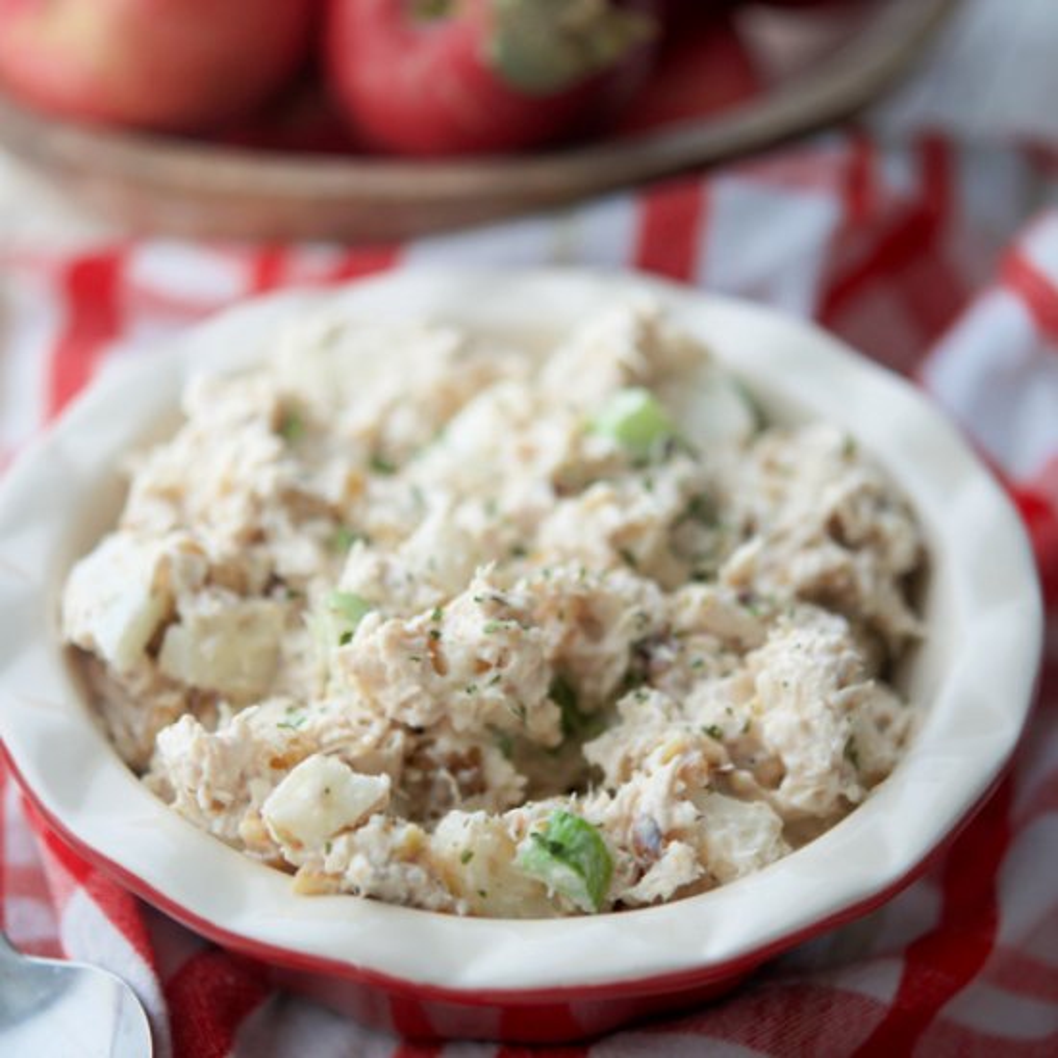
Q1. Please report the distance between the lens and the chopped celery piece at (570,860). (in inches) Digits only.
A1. 12.4

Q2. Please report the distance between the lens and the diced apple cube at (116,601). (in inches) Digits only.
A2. 13.6

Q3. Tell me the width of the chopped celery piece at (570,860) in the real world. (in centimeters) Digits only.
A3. 1.0

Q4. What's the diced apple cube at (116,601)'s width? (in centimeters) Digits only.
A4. 1.5

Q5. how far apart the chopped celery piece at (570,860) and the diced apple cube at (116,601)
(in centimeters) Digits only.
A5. 8.0

